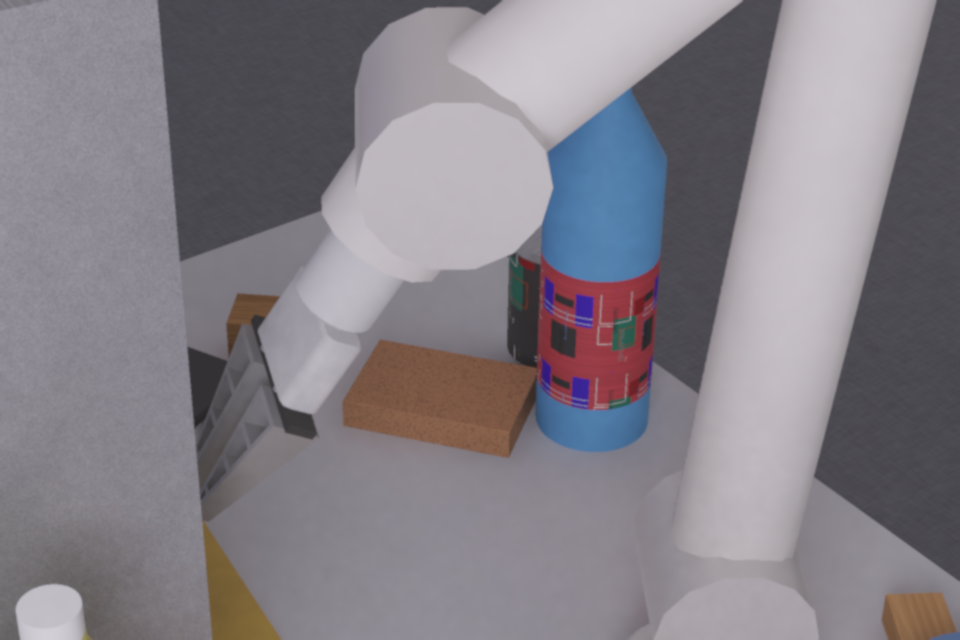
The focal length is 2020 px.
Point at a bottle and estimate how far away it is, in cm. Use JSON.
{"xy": [600, 280], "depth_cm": 145.6}
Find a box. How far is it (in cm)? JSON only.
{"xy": [441, 398], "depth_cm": 155.6}
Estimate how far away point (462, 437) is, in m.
1.538
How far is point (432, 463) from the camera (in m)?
1.530
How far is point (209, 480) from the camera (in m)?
1.165
